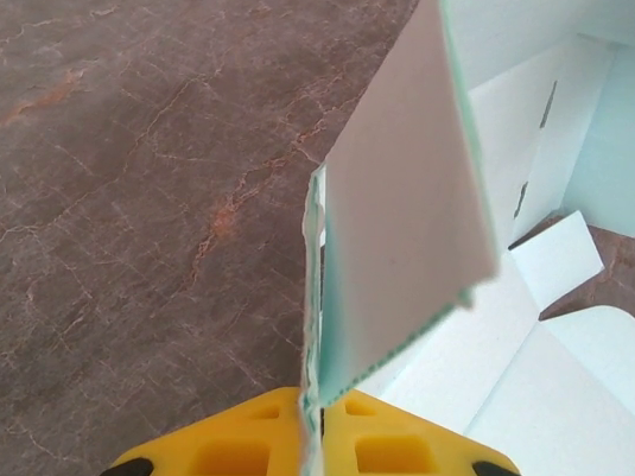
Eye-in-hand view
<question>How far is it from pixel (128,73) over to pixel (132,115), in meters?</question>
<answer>Approximately 0.028m</answer>
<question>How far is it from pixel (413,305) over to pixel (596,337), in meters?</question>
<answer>Approximately 0.220m</answer>
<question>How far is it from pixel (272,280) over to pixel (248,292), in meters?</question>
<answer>Approximately 0.012m</answer>
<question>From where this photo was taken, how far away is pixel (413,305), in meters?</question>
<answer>Approximately 0.061m</answer>
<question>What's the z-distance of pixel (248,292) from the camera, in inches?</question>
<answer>Approximately 7.7in</answer>
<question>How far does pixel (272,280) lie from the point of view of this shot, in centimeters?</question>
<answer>Approximately 20.2cm</answer>
